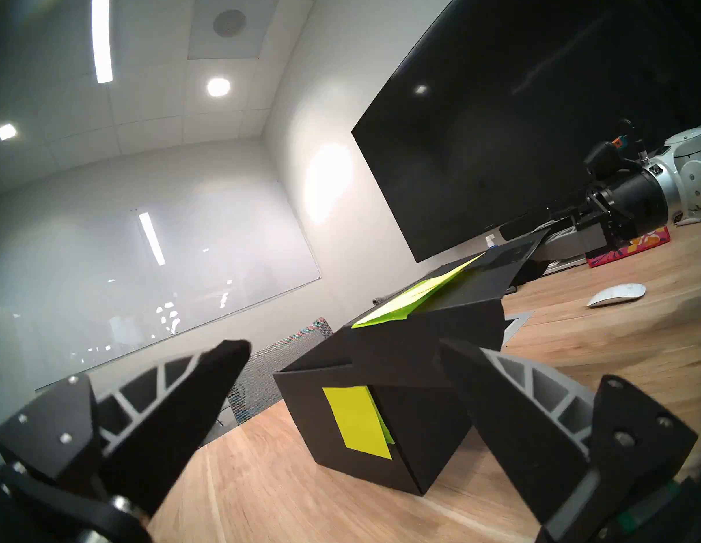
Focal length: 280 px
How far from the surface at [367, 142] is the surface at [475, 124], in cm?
about 70.0 centimetres

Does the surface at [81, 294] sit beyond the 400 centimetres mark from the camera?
no

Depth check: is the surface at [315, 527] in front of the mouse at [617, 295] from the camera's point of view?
yes

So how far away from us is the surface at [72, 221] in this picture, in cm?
about 200.6 centimetres

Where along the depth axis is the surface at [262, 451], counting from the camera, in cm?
about 52.1 centimetres

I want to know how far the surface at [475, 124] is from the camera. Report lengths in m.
about 1.151 metres

